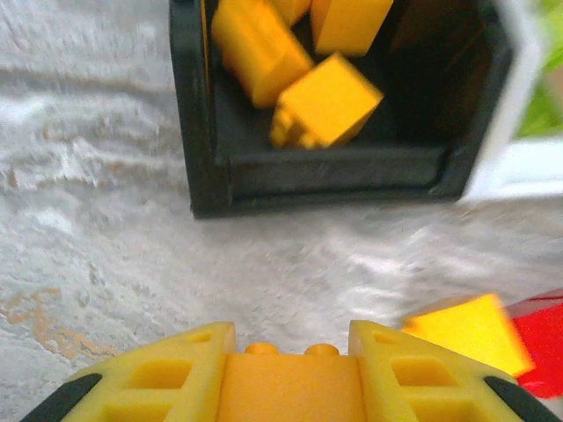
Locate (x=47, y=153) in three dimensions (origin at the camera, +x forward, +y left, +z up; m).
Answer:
(0.164, 0.115, 0.028)

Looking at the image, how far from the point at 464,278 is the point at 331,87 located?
0.386 feet

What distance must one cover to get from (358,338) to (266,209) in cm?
7.8

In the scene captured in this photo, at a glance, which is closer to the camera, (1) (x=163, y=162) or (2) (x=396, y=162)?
(2) (x=396, y=162)

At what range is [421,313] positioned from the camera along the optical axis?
0.168 m

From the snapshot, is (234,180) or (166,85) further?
(166,85)

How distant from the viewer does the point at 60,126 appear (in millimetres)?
169

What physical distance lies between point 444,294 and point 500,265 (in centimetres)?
3.9

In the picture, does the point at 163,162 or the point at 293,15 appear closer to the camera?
the point at 163,162

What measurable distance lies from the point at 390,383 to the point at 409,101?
14.3 cm

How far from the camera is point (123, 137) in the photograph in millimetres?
172

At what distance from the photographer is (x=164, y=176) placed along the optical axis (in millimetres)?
169

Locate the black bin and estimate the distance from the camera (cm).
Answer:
(334,168), 14.1 cm

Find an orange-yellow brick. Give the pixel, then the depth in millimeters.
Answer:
(286, 390), 72 millimeters

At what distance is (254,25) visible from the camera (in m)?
0.163

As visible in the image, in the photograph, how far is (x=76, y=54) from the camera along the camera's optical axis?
0.182 m

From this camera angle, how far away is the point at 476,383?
60 millimetres

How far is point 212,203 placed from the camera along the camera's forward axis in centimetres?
13.9

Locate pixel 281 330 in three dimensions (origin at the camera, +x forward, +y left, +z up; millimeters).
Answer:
(155, 2, -53)
